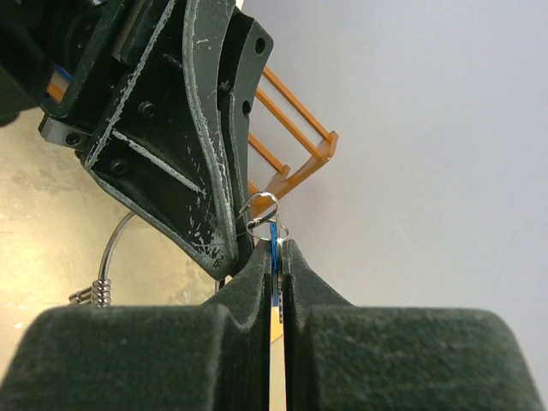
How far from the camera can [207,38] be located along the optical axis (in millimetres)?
137

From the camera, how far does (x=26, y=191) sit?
18.87 inches

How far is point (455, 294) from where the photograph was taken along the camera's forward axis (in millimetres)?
605

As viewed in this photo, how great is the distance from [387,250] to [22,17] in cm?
62.5

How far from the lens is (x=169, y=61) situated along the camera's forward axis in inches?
5.63

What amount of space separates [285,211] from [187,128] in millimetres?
638

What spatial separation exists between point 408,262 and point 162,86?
0.600 m

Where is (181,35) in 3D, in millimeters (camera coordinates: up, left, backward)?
(74, 42, -142)

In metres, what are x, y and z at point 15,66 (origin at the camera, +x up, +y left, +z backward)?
(0.081, 0.148, -0.187)

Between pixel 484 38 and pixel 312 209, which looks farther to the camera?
pixel 312 209

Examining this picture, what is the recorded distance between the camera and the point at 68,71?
0.182 m

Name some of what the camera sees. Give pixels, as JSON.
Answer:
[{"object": "wire keyring", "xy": [101, 287]}]

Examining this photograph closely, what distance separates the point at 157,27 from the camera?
0.136 meters

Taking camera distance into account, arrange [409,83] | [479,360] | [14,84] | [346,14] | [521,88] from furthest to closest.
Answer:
[346,14] → [409,83] → [521,88] → [14,84] → [479,360]

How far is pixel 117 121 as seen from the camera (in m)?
0.142

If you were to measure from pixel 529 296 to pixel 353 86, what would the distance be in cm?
48.1

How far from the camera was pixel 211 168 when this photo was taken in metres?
0.133

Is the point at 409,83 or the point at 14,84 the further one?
the point at 409,83
